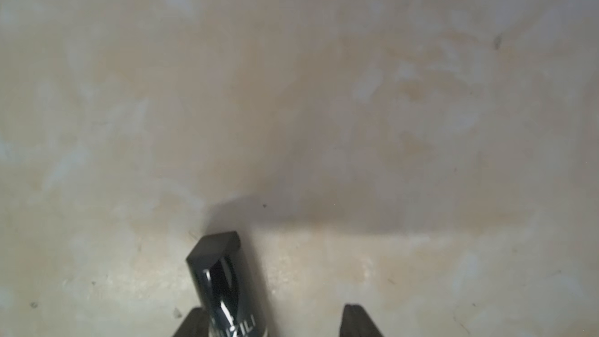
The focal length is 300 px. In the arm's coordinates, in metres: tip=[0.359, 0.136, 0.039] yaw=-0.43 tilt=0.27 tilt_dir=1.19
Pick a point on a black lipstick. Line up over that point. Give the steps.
Black lipstick: pixel (234, 313)
Where the gripper would land: (277, 265)
Error right in the image: about -0.014 m
Error up in the image: about -0.008 m
Image right, in the arm's axes = (cos(yaw), sin(yaw)) = (cos(-0.43), sin(-0.43)) = (0.909, -0.417)
Image up, in the arm's axes = (-sin(yaw), cos(yaw)) = (0.417, 0.909)
Move = error right * image right + error up * image up = -0.014 * (0.909, -0.417) + (-0.008) * (0.417, 0.909) = (-0.016, -0.001) m
New position = tip + move = (0.359, 0.136) + (-0.016, -0.001) = (0.343, 0.135) m
Distance to move = sqrt((-0.016)^2 + (-0.001)^2) = 0.016 m
Lined up already (within 0.02 m)? 0.016 < 0.02, so yes
